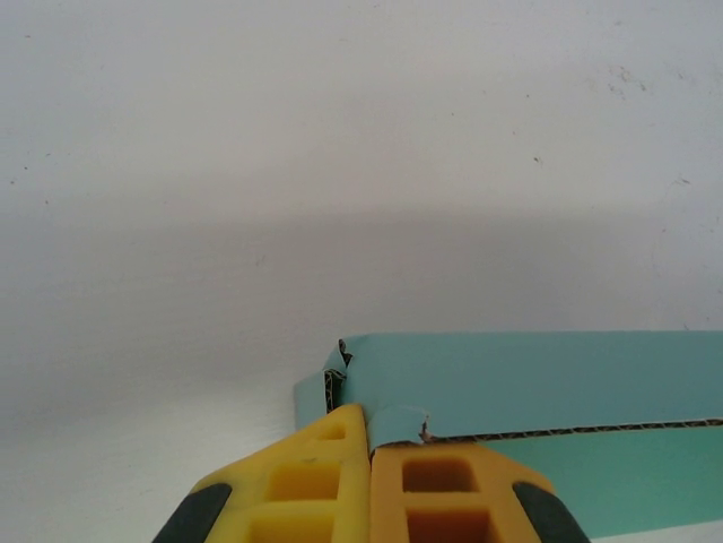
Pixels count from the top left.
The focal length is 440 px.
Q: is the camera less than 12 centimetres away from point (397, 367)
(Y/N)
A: Y
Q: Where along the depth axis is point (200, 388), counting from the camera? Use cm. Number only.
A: 18.3
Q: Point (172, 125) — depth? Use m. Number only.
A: 0.209
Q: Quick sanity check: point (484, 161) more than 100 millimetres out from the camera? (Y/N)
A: Y
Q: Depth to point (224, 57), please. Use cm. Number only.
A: 22.3
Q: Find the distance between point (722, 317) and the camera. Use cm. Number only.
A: 24.2
